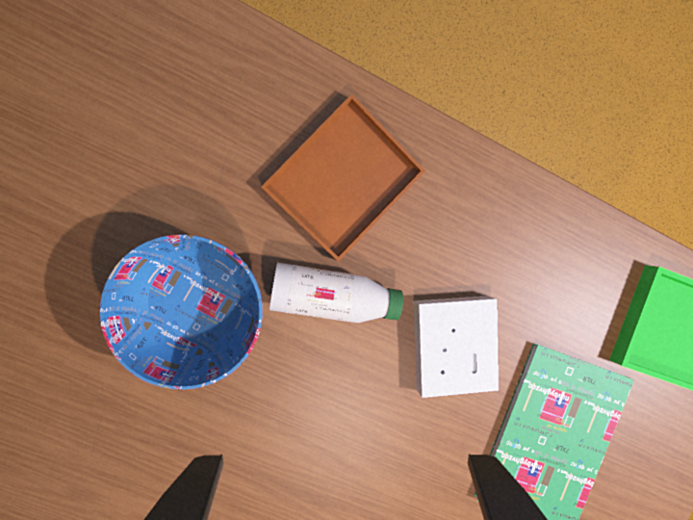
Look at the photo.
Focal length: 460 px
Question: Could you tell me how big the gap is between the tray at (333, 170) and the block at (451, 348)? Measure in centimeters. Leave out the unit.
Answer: 8.6

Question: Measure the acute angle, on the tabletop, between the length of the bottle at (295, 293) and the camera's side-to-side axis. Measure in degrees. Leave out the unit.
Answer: 10

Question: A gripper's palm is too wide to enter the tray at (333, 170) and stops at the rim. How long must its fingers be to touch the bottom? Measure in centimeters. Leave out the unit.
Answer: 1.2

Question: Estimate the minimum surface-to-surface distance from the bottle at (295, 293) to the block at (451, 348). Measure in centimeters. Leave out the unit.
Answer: 2.1

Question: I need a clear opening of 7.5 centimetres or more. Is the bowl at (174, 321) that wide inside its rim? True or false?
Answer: true

